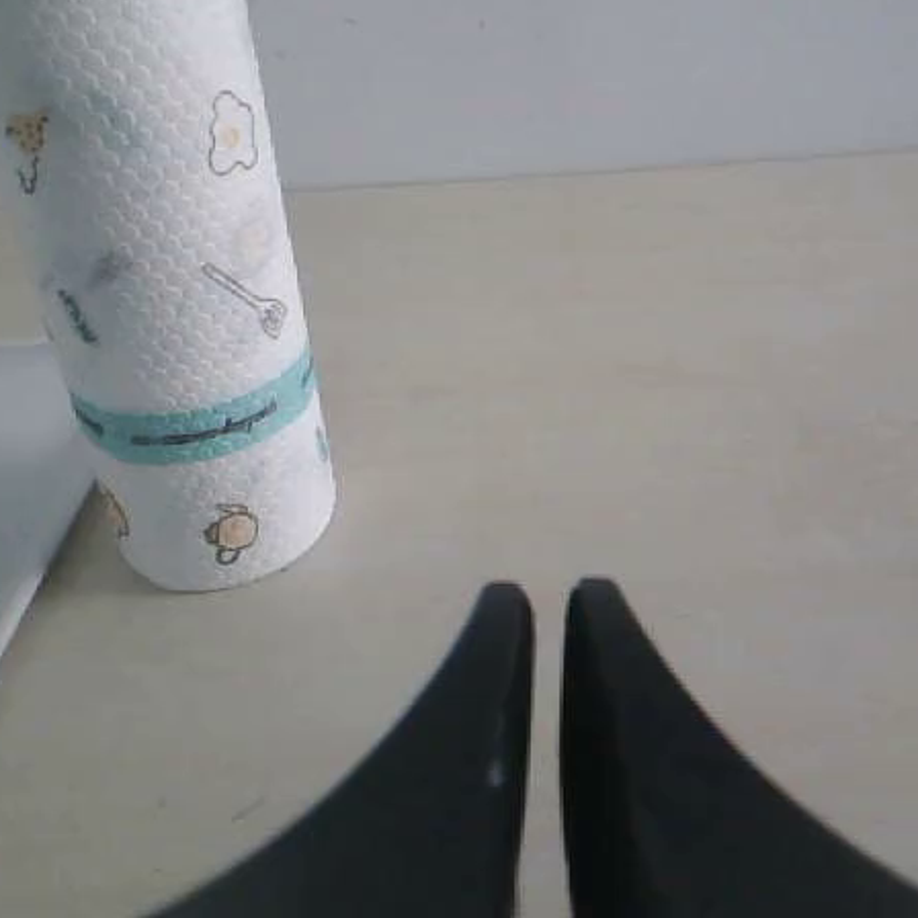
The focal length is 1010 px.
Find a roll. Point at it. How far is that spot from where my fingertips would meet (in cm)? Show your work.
Where the fingertips would meet: at (551, 651), depth ~ 12.0 cm
Roll: at (162, 263), depth ~ 30.3 cm
Forward = object depth - fingertip depth = 30.3 - 12.0 = 18.3 cm
Right of the fingertips ~ -11.7 cm
Down from the fingertips ~ -6.8 cm
Distance = sqrt(forward**2 + right**2 + down**2) = sqrt(18.3**2 + (-11.7)**2 + (-6.8)**2) = 22.8 cm
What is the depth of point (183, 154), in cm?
29.3
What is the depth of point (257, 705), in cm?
33.0
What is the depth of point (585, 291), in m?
0.55
